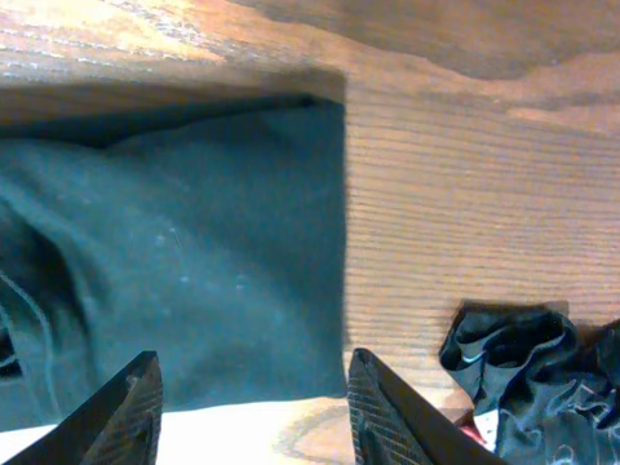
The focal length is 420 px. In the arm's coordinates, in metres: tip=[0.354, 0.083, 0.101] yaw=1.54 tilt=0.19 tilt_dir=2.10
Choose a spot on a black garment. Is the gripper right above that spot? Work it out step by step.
Black garment: pixel (106, 238)
Where the gripper would land: (217, 235)
Error right in the picture ≈ -0.050 m
Error up in the picture ≈ -0.001 m
Picture right, in the arm's axes = (cos(yaw), sin(yaw)) = (cos(1.54), sin(1.54)) = (0.031, 1.000)
Picture up, in the arm's axes = (-sin(yaw), cos(yaw)) = (-1.000, 0.031)
Move = error right * picture right + error up * picture up = -0.050 * (0.031, 1.000) + (-0.001) * (-1.000, 0.031) = (-0.001, -0.050) m
Target = tip + move = (0.354, 0.083) + (-0.001, -0.050) = (0.353, 0.033) m
Distance to move = sqrt((-0.001)^2 + (-0.050)^2) = 0.050 m
Lined up (within 0.02 m)? 0.050 >= 0.02, so no
